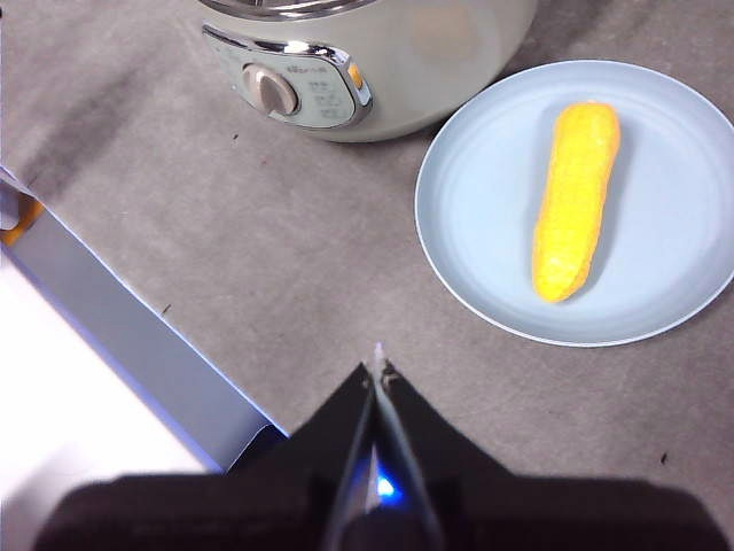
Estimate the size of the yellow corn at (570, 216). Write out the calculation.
Actual size ≈ 12.7 cm
Opposite edges: (554, 301), (593, 102)
Size in the image = √((593 − 554)² + (301 − 102)²) = 203 px
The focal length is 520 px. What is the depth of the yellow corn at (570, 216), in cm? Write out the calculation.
Distance = focal length × actual size / size in the image = 520 × 12.7 / 203 = 32.5 cm
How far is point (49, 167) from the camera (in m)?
0.490
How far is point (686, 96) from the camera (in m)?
0.332
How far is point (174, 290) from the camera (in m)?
0.405
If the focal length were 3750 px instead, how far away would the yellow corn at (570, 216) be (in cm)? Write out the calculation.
Distance = focal length × actual size / size in the image = 3750 × 12.7 / 203 = 234.6 cm
